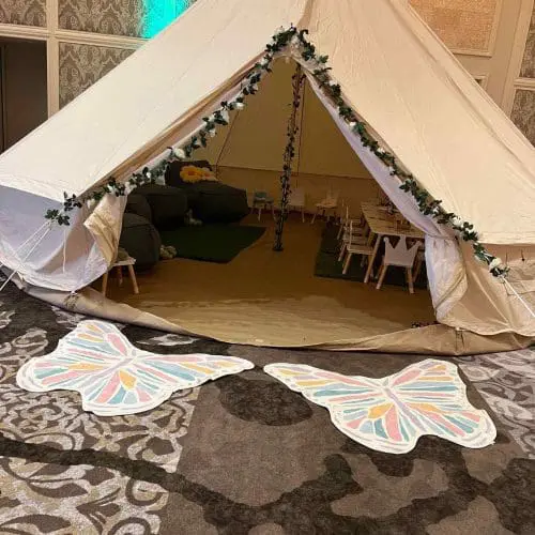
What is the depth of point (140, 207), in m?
5.066
